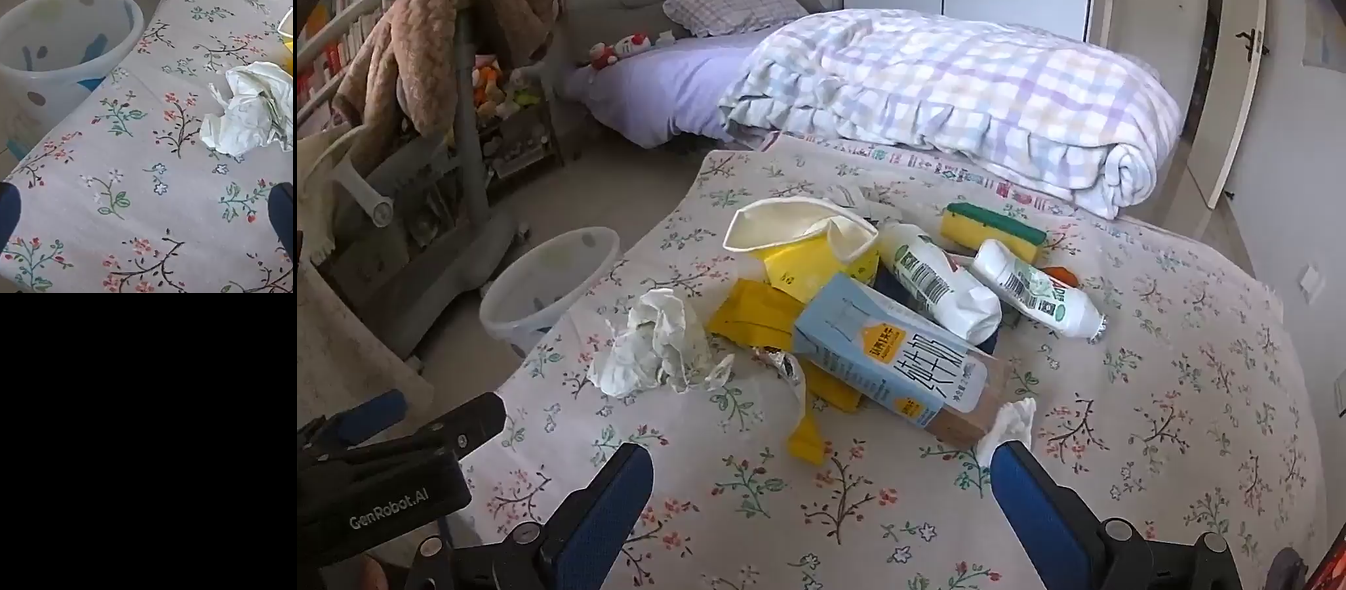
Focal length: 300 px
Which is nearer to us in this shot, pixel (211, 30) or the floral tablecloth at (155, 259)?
The floral tablecloth at (155, 259)

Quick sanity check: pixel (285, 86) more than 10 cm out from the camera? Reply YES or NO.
YES

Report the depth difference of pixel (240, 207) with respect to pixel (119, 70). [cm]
-6 cm

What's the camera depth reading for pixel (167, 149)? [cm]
22 cm

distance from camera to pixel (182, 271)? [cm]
18 cm

